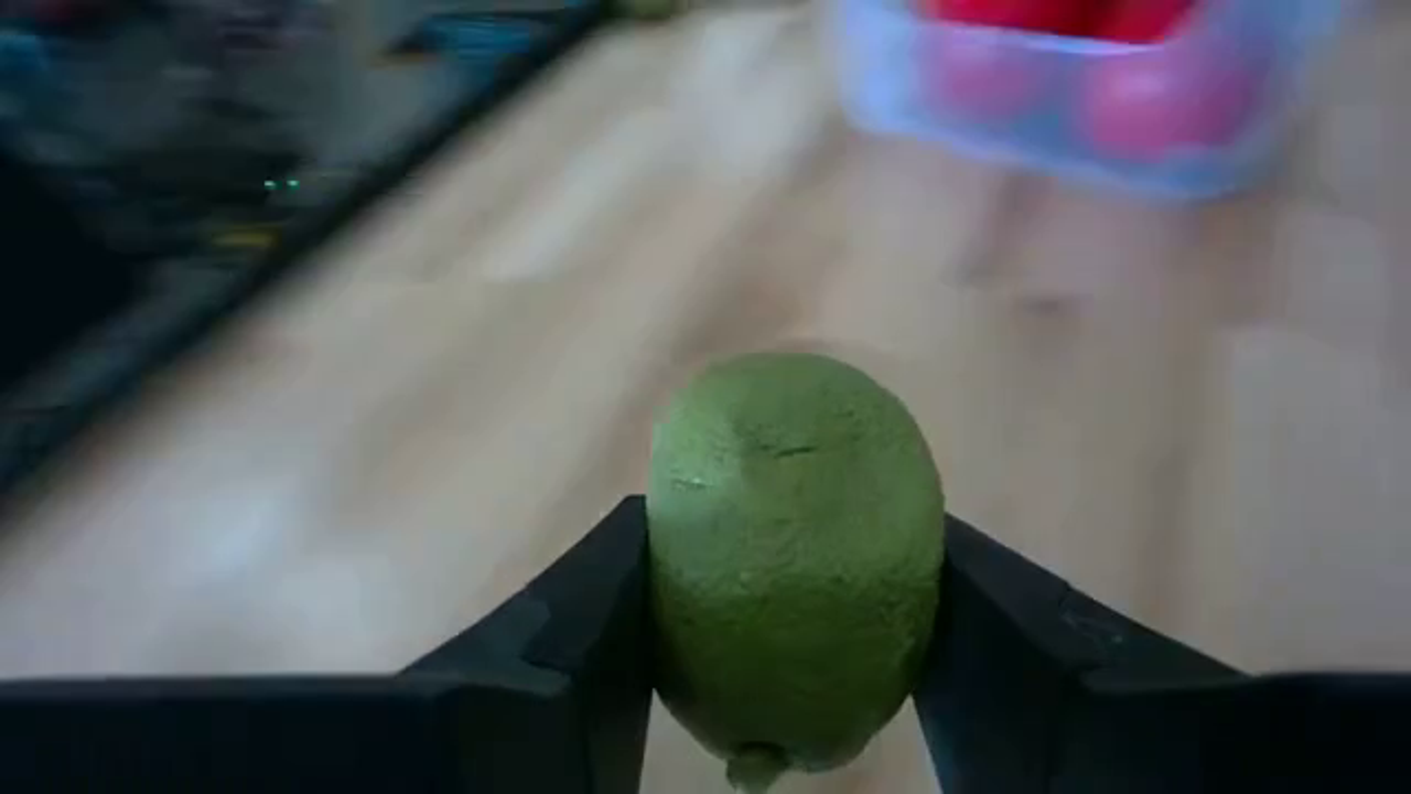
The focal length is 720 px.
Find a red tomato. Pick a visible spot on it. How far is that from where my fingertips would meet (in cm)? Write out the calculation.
Where the fingertips would meet: at (777, 530), depth ≈ 11.0 cm
Red tomato: at (1173, 98), depth ≈ 24.7 cm
Ahead = object depth − fingertip depth = 24.7 − 11.0 = 13.7 cm
Right of the fingertips ≈ 15.2 cm
Down from the fingertips ≈ -12.6 cm
Distance = √(ahead² + right² + down²) = √(13.7² + 15.2² + (-12.6)²) = 24.0 cm
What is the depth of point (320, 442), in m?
0.281
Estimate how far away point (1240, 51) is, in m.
0.228
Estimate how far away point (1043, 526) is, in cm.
19.7
